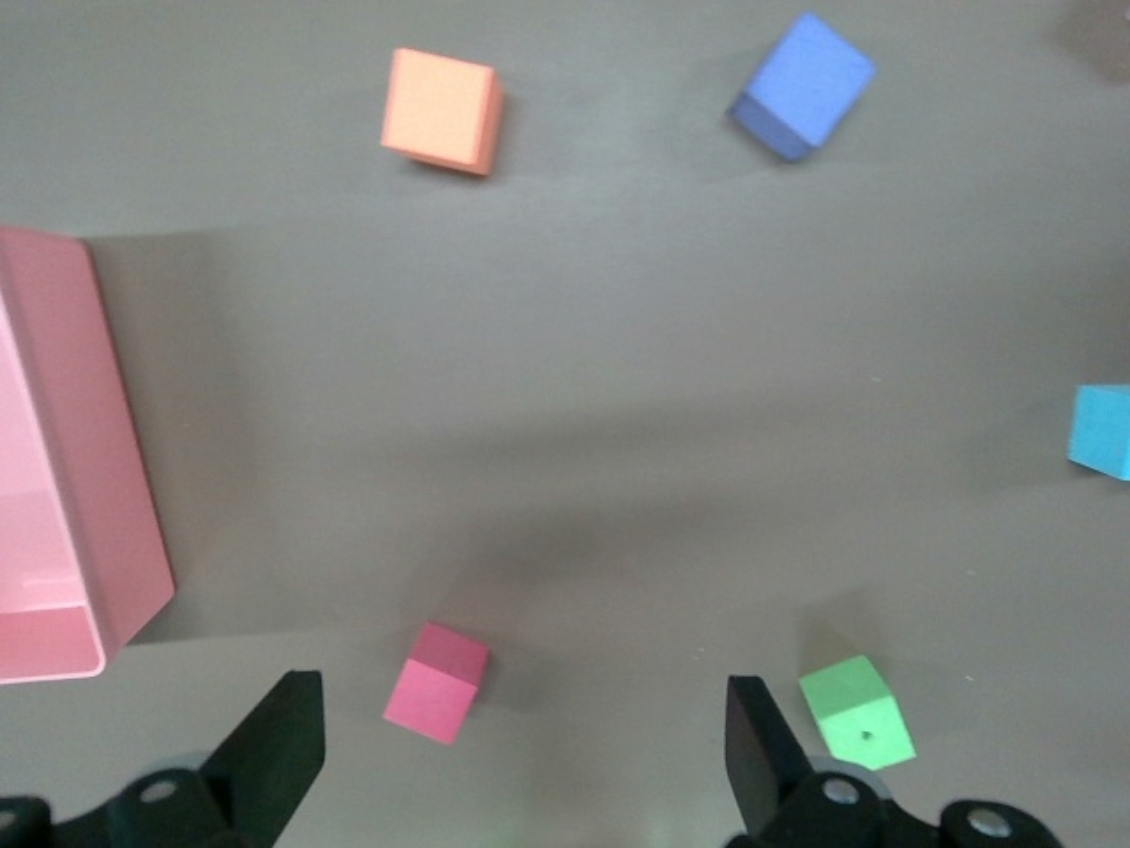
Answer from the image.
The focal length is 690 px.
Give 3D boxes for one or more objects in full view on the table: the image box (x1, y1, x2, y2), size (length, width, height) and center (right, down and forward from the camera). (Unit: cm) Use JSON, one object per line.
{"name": "light blue cube", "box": [727, 12, 876, 161], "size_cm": [6.8, 6.0, 6.1], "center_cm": [15.2, -21.9, 45.7]}
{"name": "orange cube", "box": [381, 48, 503, 175], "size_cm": [6.9, 6.4, 6.3], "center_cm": [-7.9, -20.5, 46.5]}
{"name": "pink cube", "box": [383, 622, 489, 744], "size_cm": [6.6, 5.9, 6.2], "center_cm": [-10.1, 20.5, 55.5]}

